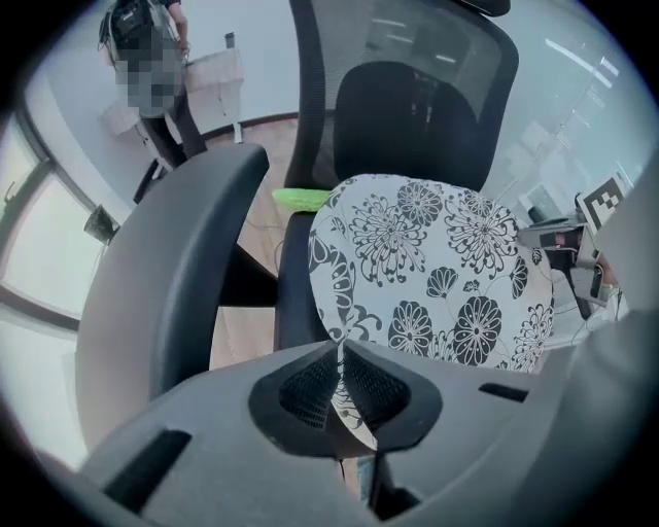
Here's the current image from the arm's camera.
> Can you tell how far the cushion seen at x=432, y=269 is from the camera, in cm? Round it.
Close to 19 centimetres.
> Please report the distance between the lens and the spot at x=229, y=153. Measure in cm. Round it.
The spot at x=229, y=153 sits about 9 centimetres away.
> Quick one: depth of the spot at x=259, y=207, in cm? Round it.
Estimated at 85 centimetres.
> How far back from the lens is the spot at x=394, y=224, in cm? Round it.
I'd say 19 centimetres.
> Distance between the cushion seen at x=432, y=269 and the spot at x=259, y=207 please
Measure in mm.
Just about 942 millimetres.
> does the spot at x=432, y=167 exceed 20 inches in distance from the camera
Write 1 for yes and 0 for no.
0
